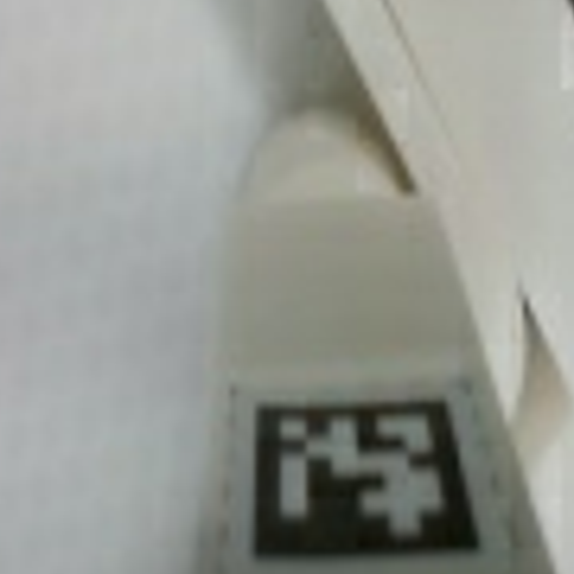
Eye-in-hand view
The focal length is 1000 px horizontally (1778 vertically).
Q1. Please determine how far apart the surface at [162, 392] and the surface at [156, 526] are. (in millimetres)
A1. 15 mm

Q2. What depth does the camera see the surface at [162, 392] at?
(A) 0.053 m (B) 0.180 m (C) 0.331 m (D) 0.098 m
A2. B

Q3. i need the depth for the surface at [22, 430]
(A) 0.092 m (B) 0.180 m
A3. B

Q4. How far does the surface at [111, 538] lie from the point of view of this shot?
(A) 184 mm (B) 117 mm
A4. A

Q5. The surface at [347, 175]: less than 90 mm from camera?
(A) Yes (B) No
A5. B

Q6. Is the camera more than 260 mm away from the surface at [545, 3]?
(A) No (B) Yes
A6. A

